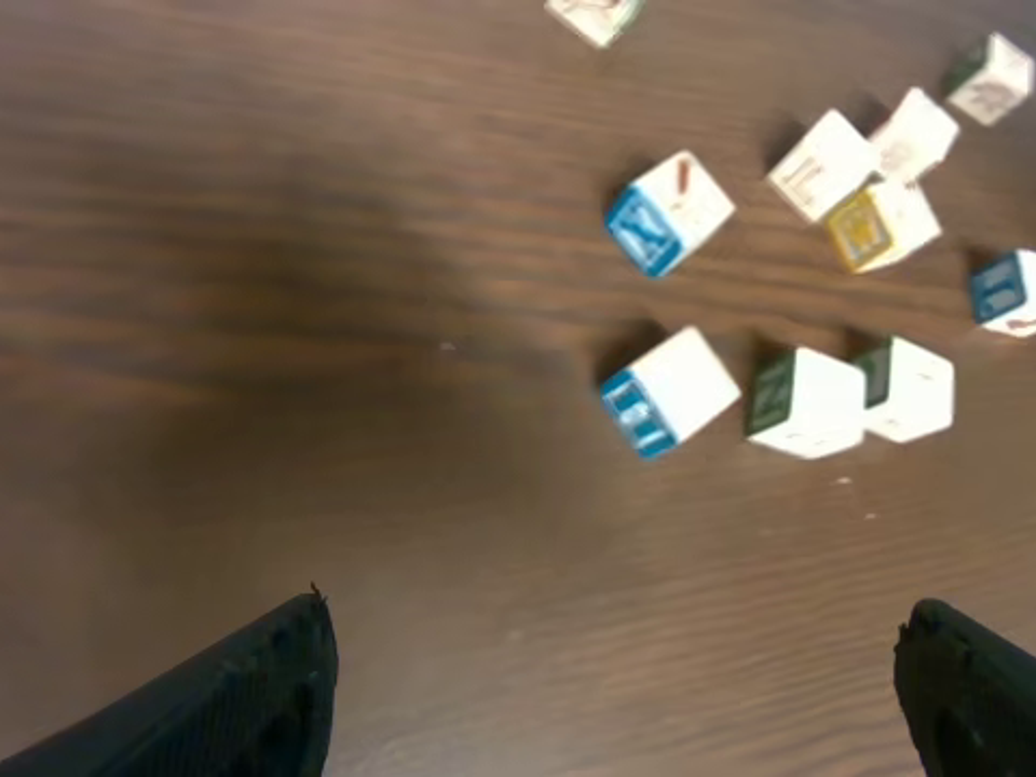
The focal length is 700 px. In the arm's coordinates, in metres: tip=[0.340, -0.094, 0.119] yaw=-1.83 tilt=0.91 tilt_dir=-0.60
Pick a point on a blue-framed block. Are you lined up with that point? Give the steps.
Blue-framed block: pixel (629, 406)
Where the gripper would land if lowered vertically: (437, 656)
Error right in the image ≈ 0.053 m
Error up in the image ≈ 0.080 m
Image right, in the arm's axes = (cos(yaw), sin(yaw)) = (cos(-1.83), sin(-1.83)) = (-0.256, -0.967)
Image up, in the arm's axes = (-sin(yaw), cos(yaw)) = (0.967, -0.256)
Move = error right · image right + error up · image up = 0.053 · (-0.256, -0.967) + 0.080 · (0.967, -0.256) = (0.064, -0.072) m
New position = tip + move = (0.340, -0.094) + (0.064, -0.072) = (0.404, -0.166) m
Length of the move = √(0.064² + (-0.072)²) = 0.096 m
Lined up (within 0.02 m)? 0.096 ≥ 0.02, so no
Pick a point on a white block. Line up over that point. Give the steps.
White block: pixel (832, 160)
Where the gripper would land if lowered vertically: (437, 656)
Error right in the image ≈ 0.139 m
Error up in the image ≈ 0.200 m
Image right, in the arm's axes = (cos(yaw), sin(yaw)) = (cos(-1.83), sin(-1.83)) = (-0.256, -0.967)
Image up, in the arm's axes = (-sin(yaw), cos(yaw)) = (0.967, -0.256)
Move = error right · image right + error up · image up = 0.139 · (-0.256, -0.967) + 0.200 · (0.967, -0.256) = (0.158, -0.186) m
New position = tip + move = (0.340, -0.094) + (0.158, -0.186) = (0.498, -0.280) m
Length of the move = √(0.158² + (-0.186)²) = 0.244 m
Lined up to begin with (within 0.02 m)? 0.244 ≥ 0.02, so no
